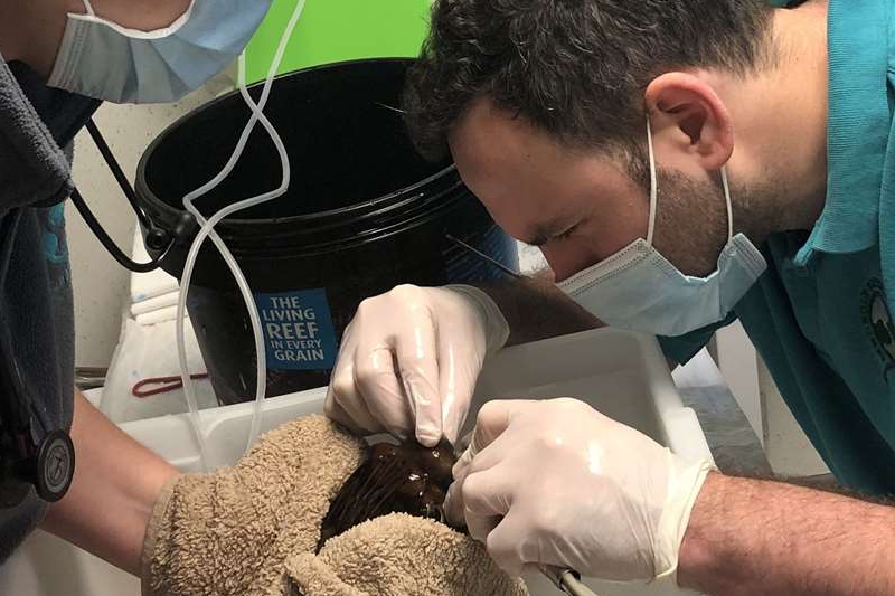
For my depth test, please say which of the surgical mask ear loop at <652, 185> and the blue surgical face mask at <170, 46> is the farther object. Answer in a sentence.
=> For the surgical mask ear loop at <652, 185> versus the blue surgical face mask at <170, 46>, the deeper object is the surgical mask ear loop.
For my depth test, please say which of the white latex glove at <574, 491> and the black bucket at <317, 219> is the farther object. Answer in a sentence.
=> For the white latex glove at <574, 491> versus the black bucket at <317, 219>, the deeper object is the black bucket.
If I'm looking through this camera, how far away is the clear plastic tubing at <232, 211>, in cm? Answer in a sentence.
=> The clear plastic tubing at <232, 211> has a depth from the camera of 148.4 cm.
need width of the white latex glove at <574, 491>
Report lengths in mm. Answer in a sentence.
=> The breadth of the white latex glove at <574, 491> is about 103 mm.
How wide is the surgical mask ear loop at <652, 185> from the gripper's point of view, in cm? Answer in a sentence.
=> To fit around the surgical mask ear loop at <652, 185>, the fingers should spread 0.4 cm.
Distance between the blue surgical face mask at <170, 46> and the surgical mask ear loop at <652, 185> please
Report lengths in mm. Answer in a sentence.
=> The blue surgical face mask at <170, 46> and the surgical mask ear loop at <652, 185> sit about 392 mm from each other.
